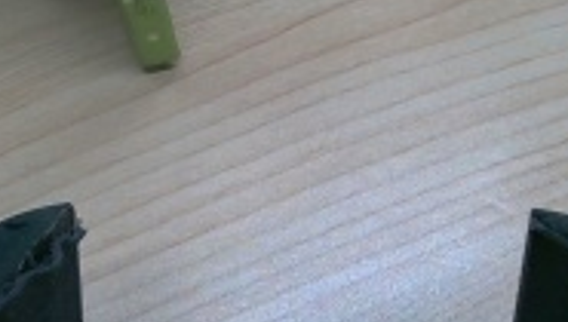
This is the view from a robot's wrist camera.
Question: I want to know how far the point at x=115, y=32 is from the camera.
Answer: Approximately 17.7 centimeters.

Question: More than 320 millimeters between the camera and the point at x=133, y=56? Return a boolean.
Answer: false

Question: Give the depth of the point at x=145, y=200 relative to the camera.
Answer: About 14.1 centimeters from the camera.

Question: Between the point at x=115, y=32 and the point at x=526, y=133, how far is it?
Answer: Around 10.6 centimeters, point to point.

